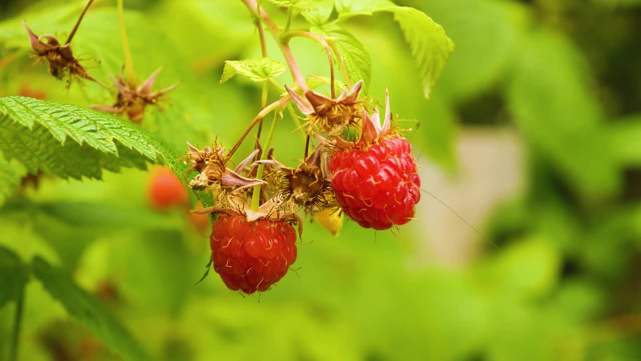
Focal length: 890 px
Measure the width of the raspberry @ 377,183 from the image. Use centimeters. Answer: Something like 1.6 cm.
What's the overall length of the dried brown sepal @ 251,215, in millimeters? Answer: It measures roughly 20 mm.
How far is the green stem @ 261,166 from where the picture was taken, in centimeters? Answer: 16.1 cm or so.
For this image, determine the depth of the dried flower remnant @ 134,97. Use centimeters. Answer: About 18.8 cm.
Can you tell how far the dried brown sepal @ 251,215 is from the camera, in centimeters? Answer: It's roughly 16.3 cm from the lens.
